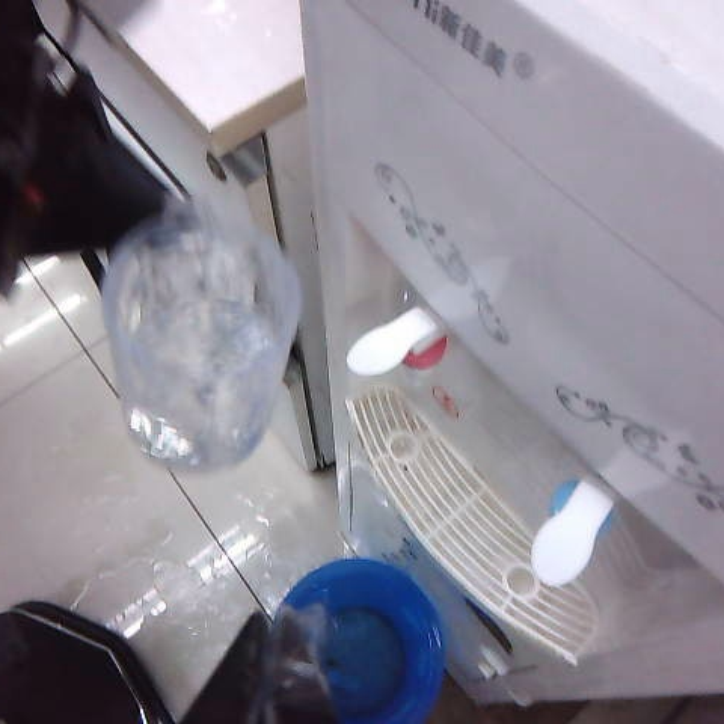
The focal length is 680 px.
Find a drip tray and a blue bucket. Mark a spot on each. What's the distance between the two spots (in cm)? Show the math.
Drip tray: at (444, 498), depth ≈ 49.6 cm
Blue bucket: at (383, 655), depth ≈ 89.8 cm
Gap in the image plane ≈ 28.5 cm
Depth gap = 89.8 − 49.6 = 40.2 cm
Straight-line distance = √(gap in the image plane² + depth gap²) = √(28.5² + 40.2²) = 49.3 cm
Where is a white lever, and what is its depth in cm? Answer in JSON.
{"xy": [564, 542], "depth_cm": 26.5}
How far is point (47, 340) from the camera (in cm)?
123.8
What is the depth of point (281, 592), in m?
1.03
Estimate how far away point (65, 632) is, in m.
0.91
